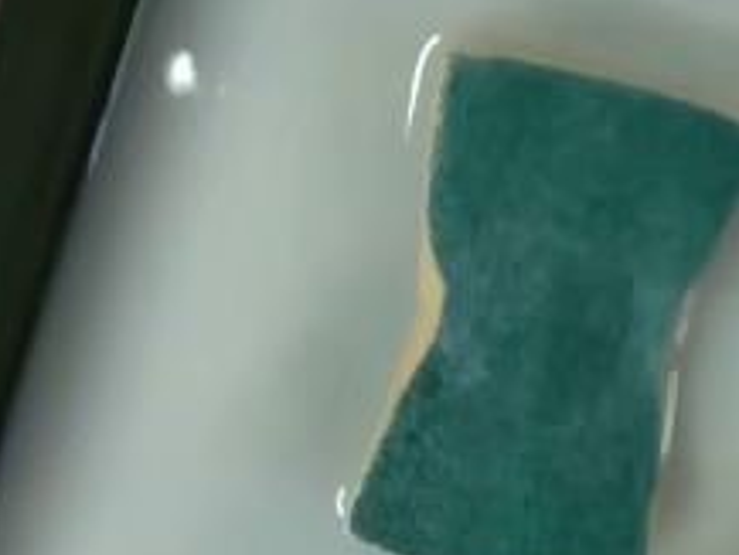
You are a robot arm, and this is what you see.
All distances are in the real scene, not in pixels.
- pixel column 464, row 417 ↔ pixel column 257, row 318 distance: 5.0 centimetres.
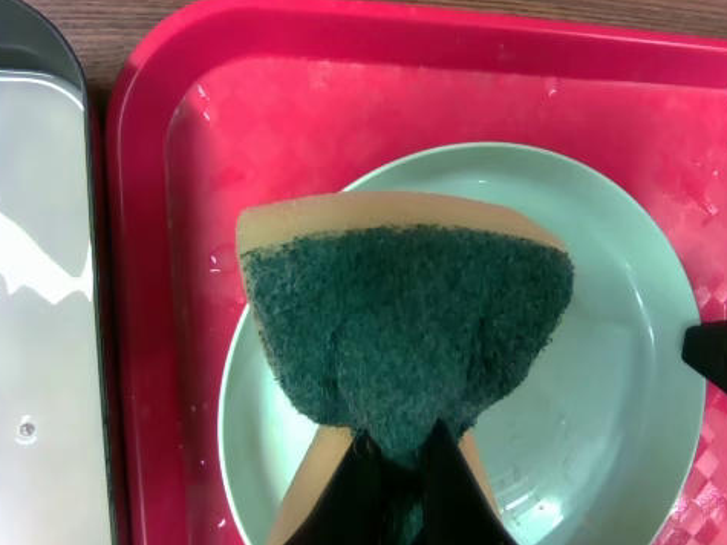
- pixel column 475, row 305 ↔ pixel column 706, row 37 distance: 18.5 centimetres.
